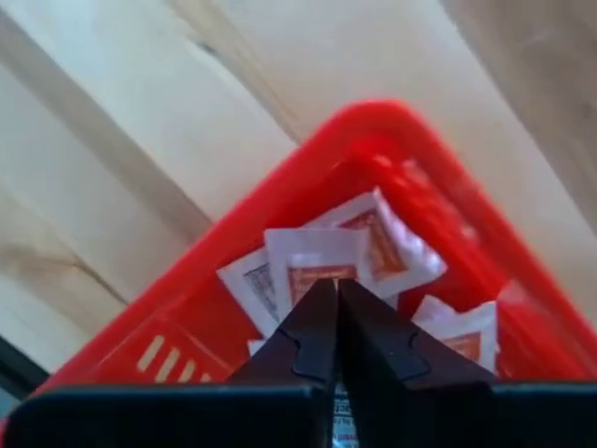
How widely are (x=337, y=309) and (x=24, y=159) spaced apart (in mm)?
110

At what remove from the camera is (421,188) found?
118 mm

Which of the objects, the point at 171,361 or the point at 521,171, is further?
the point at 171,361

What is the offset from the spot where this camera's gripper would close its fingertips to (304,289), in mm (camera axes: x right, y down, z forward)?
(-10, 1, 10)

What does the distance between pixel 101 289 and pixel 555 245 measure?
153 millimetres

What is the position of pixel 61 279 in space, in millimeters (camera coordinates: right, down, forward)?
(-84, 20, 142)

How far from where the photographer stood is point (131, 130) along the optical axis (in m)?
0.120

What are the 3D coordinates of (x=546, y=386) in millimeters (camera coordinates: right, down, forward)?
(22, 14, 35)

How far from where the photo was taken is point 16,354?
0.154 m

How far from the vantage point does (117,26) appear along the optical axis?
11.0cm

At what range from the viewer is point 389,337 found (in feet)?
0.232

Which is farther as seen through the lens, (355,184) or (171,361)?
(171,361)

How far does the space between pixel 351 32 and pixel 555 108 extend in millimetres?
61

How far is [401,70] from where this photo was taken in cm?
11.0

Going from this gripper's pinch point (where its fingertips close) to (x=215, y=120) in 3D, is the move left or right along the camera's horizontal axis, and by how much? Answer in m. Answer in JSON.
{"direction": "left", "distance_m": 0.036}

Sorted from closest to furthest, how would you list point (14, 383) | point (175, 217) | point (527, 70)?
point (527, 70) < point (175, 217) < point (14, 383)

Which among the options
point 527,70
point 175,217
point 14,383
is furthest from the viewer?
point 14,383

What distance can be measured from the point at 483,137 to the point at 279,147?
0.194 ft

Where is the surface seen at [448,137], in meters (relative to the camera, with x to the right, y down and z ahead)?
(0.043, -0.025, 0.116)

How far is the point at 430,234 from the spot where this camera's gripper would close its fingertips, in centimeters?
3.4

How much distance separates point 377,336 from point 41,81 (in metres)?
0.117

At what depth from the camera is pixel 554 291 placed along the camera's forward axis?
12.7 cm

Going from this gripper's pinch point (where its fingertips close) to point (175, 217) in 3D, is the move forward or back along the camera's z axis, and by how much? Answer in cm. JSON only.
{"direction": "forward", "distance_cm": 2.1}

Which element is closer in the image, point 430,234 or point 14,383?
point 430,234

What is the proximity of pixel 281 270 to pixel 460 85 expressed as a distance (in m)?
0.072

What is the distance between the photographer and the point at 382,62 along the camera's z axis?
0.109 m

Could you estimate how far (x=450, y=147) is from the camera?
0.117 metres
